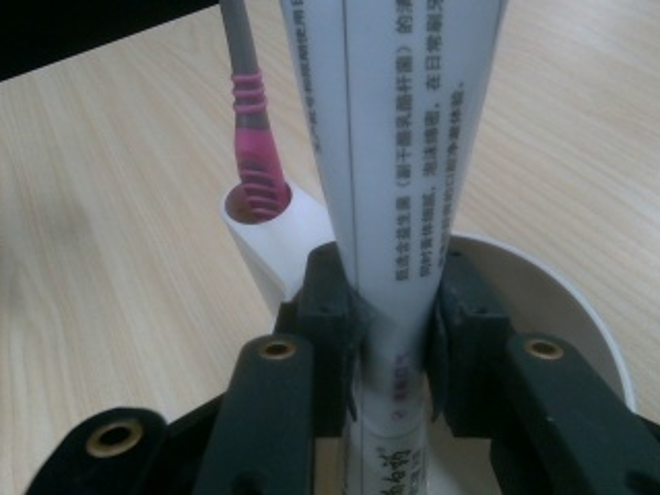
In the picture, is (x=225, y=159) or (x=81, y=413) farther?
(x=225, y=159)

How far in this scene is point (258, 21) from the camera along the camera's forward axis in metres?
0.41

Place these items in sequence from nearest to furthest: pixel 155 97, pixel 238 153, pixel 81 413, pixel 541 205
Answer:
pixel 238 153
pixel 81 413
pixel 541 205
pixel 155 97

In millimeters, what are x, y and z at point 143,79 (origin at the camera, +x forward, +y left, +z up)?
(372, 154, 139)

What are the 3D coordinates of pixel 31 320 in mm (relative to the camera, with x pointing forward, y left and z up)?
(234, 154, -38)

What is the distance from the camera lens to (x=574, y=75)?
31.1 centimetres

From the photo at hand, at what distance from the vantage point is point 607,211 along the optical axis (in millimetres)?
234

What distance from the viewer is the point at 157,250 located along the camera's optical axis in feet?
0.83

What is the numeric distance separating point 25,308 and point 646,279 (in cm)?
31.3

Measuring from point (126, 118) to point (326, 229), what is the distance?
282 millimetres

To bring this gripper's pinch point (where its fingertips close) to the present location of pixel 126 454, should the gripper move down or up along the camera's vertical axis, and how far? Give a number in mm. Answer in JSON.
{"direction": "down", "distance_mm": 19}

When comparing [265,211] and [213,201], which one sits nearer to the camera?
[265,211]

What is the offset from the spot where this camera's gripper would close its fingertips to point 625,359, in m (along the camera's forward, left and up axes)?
(0.073, -0.113, -0.041)

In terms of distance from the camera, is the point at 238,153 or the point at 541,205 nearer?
the point at 238,153

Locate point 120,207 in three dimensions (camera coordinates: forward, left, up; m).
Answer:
(0.280, 0.129, 0.025)

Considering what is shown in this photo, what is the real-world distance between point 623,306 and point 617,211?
0.06 m

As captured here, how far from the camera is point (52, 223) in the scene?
10.93 inches

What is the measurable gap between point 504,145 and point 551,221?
64 mm

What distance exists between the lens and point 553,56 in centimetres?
32.7

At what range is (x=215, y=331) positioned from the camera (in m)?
0.22

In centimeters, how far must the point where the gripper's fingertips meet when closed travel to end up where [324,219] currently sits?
2.2

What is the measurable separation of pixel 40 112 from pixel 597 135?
0.41 meters

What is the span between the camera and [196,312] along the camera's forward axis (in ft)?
0.74

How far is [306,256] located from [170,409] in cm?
13.4

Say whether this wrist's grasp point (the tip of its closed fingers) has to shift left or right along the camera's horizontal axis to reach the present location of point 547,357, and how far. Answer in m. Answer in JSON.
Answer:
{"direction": "right", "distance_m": 0.020}

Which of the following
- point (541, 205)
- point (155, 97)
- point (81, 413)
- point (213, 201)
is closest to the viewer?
point (81, 413)

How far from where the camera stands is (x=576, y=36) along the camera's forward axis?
34.1cm
